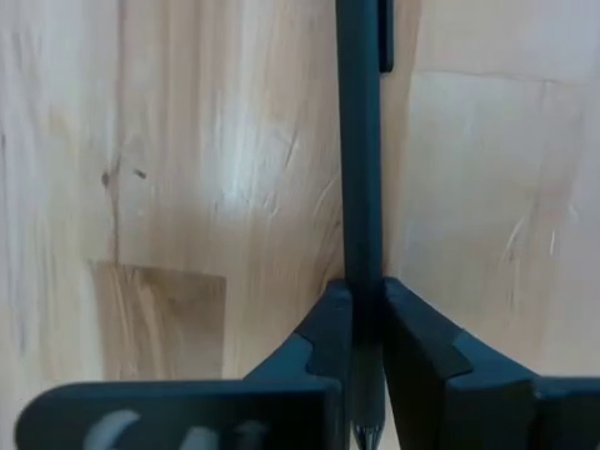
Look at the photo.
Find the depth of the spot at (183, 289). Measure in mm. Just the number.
102

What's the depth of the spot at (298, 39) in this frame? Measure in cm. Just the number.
8.9

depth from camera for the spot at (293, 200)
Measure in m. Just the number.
0.095

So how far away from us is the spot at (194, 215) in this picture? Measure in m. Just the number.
0.099

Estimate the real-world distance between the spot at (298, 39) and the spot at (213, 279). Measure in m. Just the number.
0.059

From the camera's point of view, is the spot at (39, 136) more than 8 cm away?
yes

